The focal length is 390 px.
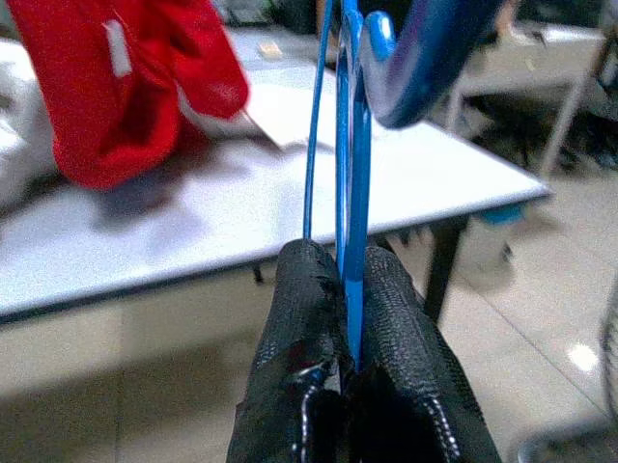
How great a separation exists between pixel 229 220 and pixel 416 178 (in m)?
0.207

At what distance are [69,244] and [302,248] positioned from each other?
317 mm

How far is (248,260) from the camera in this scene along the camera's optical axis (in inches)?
12.94

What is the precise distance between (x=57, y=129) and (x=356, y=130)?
300 millimetres

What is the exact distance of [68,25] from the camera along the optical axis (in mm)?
257

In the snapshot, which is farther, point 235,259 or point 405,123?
point 235,259

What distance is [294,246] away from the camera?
85mm

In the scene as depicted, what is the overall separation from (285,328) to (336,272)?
1.9cm

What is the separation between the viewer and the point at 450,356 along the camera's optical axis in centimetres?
6.2

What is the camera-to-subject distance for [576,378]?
102.9cm

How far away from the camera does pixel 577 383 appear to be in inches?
39.97

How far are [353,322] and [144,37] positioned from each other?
0.357m

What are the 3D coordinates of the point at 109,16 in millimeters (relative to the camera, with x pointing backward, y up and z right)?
(-282, 157, -148)

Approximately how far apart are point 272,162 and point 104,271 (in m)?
0.222

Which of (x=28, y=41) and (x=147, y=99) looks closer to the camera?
(x=28, y=41)

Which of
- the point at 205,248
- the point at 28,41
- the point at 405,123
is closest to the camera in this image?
the point at 405,123

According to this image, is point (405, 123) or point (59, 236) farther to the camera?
point (59, 236)

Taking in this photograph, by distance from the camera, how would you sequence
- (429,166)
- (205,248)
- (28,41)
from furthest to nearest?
1. (429,166)
2. (205,248)
3. (28,41)

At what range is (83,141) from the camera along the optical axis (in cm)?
29.7

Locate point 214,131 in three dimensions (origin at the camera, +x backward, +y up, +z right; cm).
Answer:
(-50.0, 12.6, -12.4)

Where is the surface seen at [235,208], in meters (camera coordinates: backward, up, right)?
(-0.378, 0.020, -0.074)

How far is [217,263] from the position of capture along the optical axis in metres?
0.321

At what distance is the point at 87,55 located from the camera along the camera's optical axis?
10.73 inches
